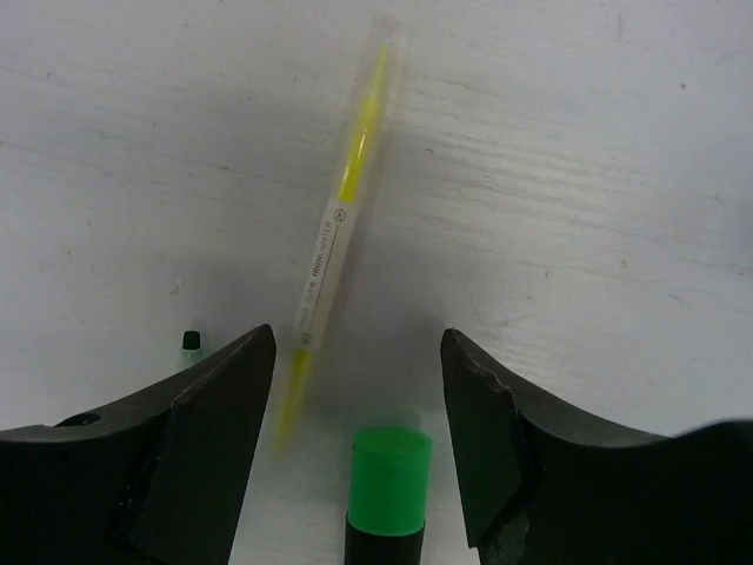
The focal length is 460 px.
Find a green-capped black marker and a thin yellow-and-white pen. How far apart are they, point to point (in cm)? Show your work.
Green-capped black marker: pixel (385, 524), depth ≈ 15.1 cm
Thin yellow-and-white pen: pixel (335, 230), depth ≈ 14.6 cm
Offset in the image plane ≈ 9.7 cm
Depth offset = 15.1 - 14.6 = 0.5 cm
Straight-line distance = √(offset in the image plane² + depth offset²) = √(9.7² + 0.5²) = 9.7 cm
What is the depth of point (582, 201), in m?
0.143
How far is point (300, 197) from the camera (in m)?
0.144
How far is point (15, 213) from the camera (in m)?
0.145
